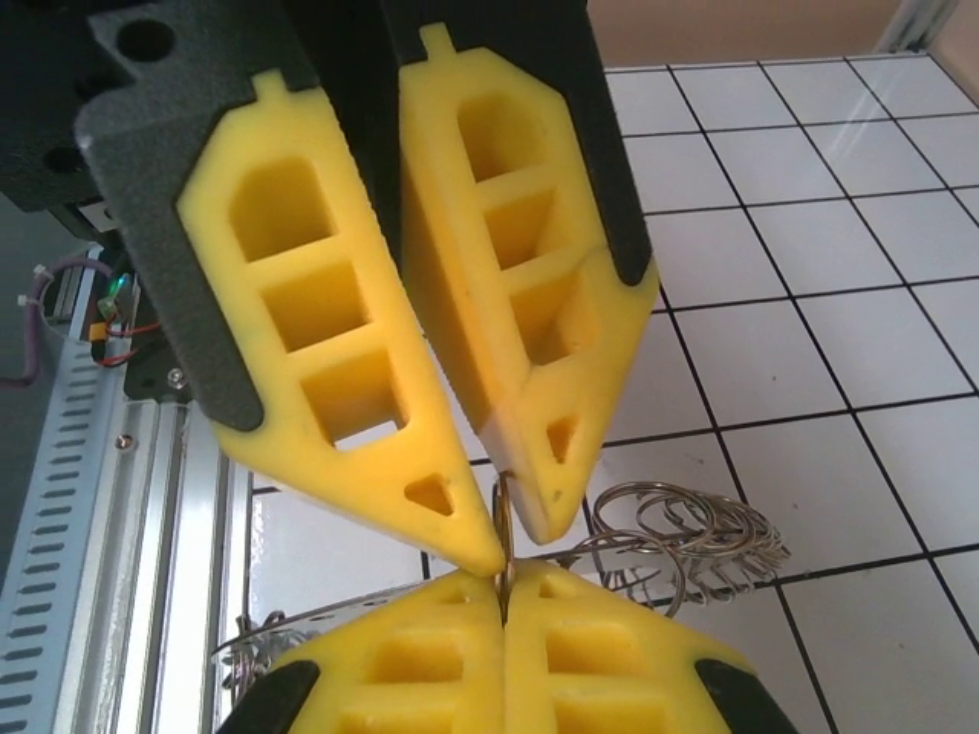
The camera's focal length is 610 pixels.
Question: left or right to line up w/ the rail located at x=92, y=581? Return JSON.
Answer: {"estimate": "left"}

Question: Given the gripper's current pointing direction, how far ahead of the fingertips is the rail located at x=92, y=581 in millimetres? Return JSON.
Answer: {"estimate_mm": 176}

